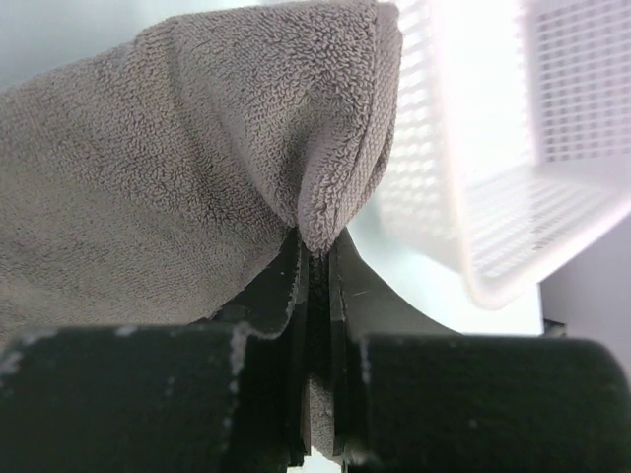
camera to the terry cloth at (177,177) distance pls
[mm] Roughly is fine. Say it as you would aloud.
one hundred sixty-two millimetres

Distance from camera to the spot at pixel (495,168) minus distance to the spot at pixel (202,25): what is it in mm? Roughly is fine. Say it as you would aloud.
two hundred sixty-three millimetres

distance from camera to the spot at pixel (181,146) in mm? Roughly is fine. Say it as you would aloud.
one hundred fifty-six millimetres

